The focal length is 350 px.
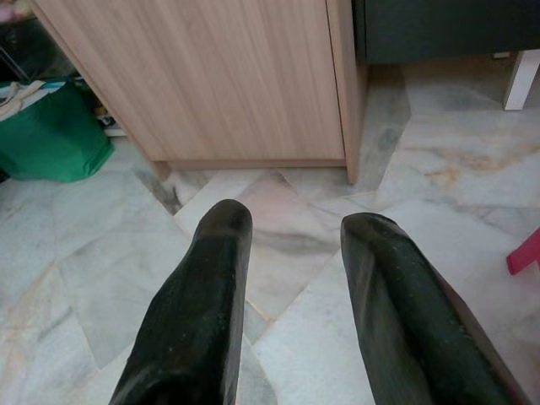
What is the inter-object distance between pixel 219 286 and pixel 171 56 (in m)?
0.709

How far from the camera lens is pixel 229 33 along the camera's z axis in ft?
1.988

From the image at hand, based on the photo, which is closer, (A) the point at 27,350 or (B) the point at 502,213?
(B) the point at 502,213

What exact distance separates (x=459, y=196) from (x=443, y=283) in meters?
0.797

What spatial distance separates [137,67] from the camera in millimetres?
719

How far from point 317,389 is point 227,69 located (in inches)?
24.06

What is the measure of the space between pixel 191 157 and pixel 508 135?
79.6 cm

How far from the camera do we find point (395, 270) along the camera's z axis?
67mm

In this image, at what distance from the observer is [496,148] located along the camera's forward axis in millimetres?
816

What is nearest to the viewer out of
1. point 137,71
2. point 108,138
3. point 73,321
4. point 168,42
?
point 168,42

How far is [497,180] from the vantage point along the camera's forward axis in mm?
763

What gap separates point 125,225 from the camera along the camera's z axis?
96.6 cm

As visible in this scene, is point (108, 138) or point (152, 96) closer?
point (152, 96)

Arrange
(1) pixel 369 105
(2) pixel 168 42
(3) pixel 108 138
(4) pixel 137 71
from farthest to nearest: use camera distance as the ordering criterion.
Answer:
(3) pixel 108 138 > (1) pixel 369 105 > (4) pixel 137 71 > (2) pixel 168 42

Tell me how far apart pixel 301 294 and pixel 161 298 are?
67.2 centimetres

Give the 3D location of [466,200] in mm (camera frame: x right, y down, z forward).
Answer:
(426, -5, 751)

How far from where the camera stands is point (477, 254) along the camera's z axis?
671 mm

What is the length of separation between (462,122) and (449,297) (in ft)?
3.187

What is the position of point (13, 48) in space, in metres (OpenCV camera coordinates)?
(-0.830, -0.497, 1.105)

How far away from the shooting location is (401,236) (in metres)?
0.075

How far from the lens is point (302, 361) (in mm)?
629

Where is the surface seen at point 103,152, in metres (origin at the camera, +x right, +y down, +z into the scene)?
(-0.588, -0.176, 1.196)

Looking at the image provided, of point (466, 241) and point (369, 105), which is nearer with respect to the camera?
point (466, 241)
